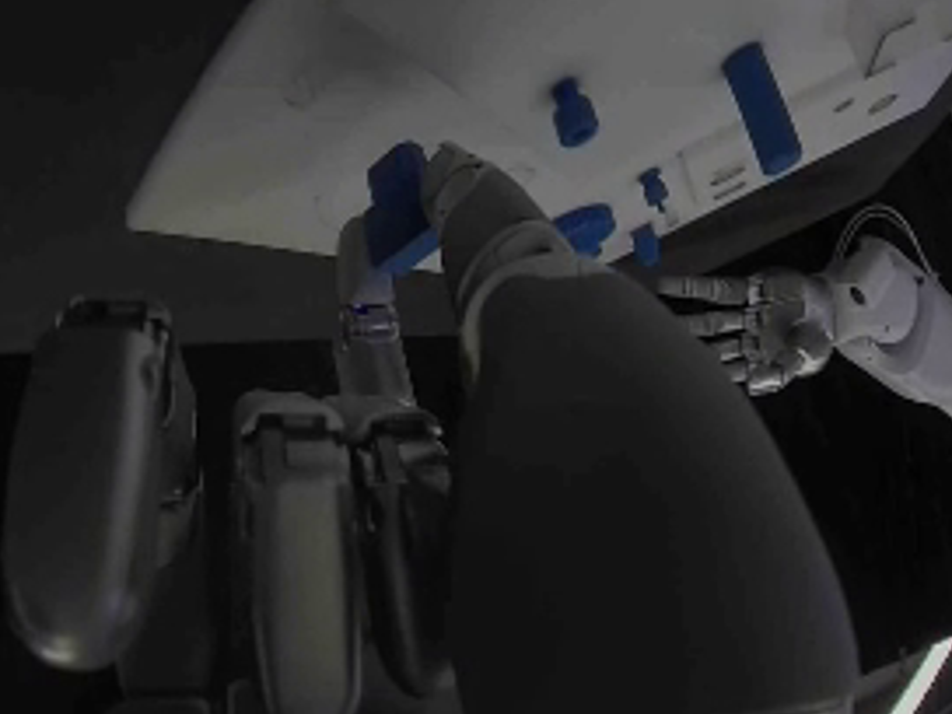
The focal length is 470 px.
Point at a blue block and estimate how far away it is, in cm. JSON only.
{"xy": [761, 106], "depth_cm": 13.6}
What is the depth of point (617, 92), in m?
0.148
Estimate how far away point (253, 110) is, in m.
0.123
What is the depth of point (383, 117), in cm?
14.7
